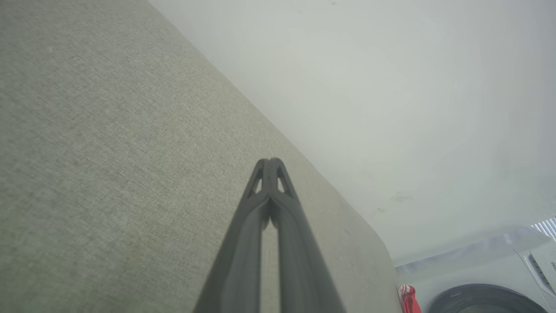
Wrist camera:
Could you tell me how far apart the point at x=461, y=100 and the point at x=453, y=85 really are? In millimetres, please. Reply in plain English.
The distance from the point at x=461, y=100 to the point at x=453, y=85 is 62 mm.

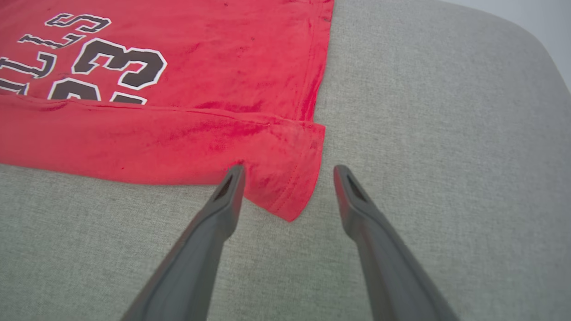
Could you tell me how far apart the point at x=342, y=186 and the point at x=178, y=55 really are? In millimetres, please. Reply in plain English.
The distance from the point at x=342, y=186 to the point at x=178, y=55 is 192 mm.

